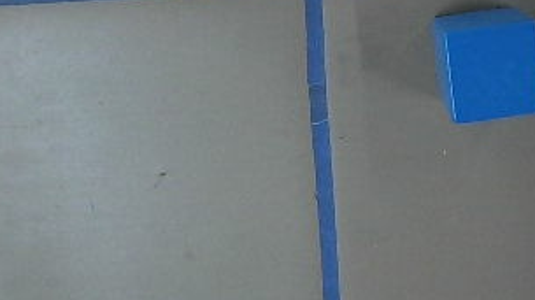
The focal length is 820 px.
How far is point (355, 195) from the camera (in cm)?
47.8
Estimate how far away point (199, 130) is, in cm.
46.8
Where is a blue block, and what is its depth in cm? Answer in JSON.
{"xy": [488, 50], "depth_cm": 41.3}
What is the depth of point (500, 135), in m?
0.474
